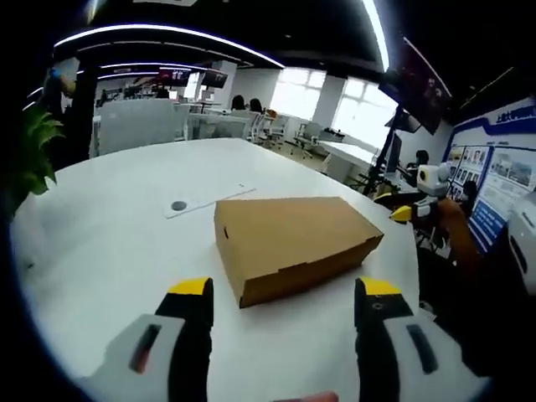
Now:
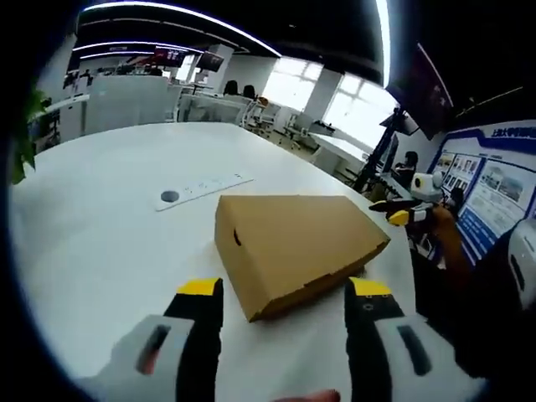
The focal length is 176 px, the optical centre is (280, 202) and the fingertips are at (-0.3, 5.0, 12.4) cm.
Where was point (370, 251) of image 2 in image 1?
[357, 244]
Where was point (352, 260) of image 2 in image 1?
[336, 252]
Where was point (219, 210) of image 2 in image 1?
[216, 214]
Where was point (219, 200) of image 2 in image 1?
[216, 205]
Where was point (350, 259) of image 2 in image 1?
[334, 250]
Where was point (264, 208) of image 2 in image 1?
[255, 209]
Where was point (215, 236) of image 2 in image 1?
[216, 239]
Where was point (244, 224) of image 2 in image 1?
[234, 224]
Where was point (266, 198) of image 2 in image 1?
[259, 200]
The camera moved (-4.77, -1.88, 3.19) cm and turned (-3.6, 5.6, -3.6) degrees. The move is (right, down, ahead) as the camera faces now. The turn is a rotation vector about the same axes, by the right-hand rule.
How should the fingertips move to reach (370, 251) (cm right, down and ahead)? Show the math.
In image 1: (357, 244)
Lens distortion: too large to triangulate
Depth ≈ 25.7 cm
Right of the camera ≈ 15.0 cm
Down from the camera ≈ 8.1 cm
Offset = (right, down, depth) - fingertips = (15.0, 8.1, 25.7) - (-0.3, 5.0, 12.4) = (15.3, 3.1, 13.3) cm
Would closing now pinch that exact spot? no
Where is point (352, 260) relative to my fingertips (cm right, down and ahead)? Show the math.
In image 1: (336, 252)
Lens distortion: too large to triangulate
Depth ≈ 22.4 cm
Right of the camera ≈ 10.1 cm
Down from the camera ≈ 8.2 cm
Offset = (right, down, depth) - fingertips = (10.1, 8.2, 22.4) - (-0.3, 5.0, 12.4) = (10.4, 3.2, 10.0) cm
Would closing now pinch that exact spot? no
